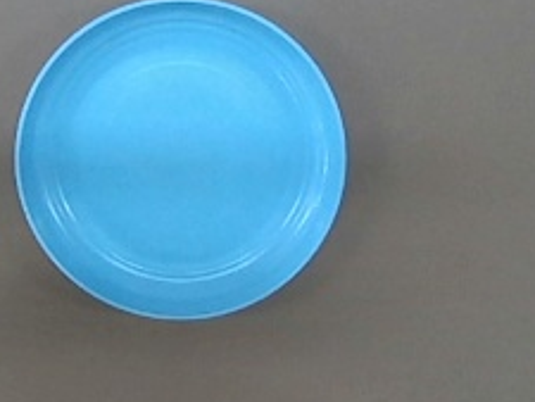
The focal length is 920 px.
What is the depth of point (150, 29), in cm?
54.9
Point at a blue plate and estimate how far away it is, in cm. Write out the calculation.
Pixel: (179, 160)
Endpoints: (15, 158), (343, 158)
Size in the image = 343 − 15 = 328 px
Physical size ≈ 19.6 cm
Distance = focal length × physical size / size in the image = 920 × 19.6 / 328 = 55.0 cm
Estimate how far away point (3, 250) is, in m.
0.59
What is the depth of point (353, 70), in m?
0.56
